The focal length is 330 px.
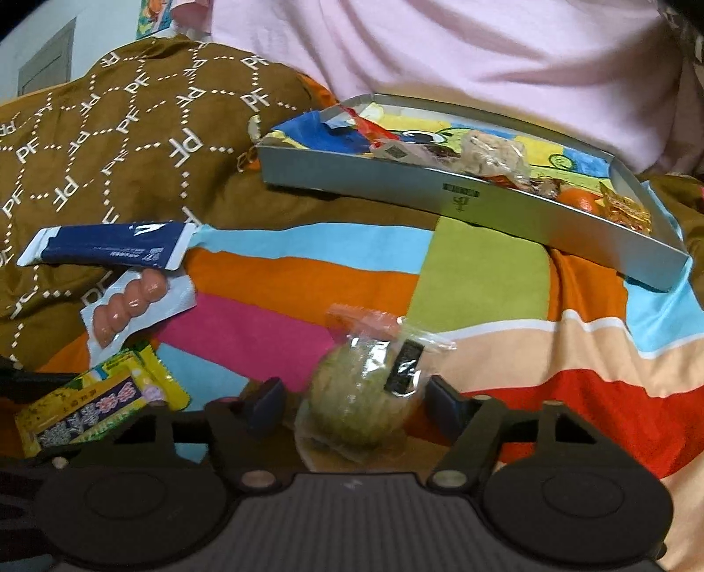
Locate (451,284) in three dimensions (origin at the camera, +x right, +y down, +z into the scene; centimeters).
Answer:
(5.4, -1.2, 17.7)

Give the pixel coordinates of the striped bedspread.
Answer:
[307,281]

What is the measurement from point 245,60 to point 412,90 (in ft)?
0.705

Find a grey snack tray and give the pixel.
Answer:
(462,198)

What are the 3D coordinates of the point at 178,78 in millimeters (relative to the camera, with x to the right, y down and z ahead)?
(-200, -258, 262)

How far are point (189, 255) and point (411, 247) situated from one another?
155 mm

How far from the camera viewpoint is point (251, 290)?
0.609 feet

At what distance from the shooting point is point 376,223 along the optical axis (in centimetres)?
21.3

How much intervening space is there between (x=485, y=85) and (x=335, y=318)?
371mm

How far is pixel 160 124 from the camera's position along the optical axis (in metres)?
0.232

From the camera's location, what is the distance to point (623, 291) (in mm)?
168

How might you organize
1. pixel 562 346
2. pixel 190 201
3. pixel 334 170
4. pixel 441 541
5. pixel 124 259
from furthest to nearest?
1. pixel 190 201
2. pixel 334 170
3. pixel 124 259
4. pixel 562 346
5. pixel 441 541

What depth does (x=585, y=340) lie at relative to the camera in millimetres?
144

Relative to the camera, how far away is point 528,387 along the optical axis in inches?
5.69

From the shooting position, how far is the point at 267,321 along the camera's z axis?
0.572 feet

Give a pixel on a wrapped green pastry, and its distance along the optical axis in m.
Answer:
(361, 396), 0.133 m

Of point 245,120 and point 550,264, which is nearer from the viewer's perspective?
point 550,264

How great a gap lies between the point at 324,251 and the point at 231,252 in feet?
0.227

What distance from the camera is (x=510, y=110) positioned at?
12.70 inches

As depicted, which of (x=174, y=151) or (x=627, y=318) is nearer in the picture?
(x=627, y=318)
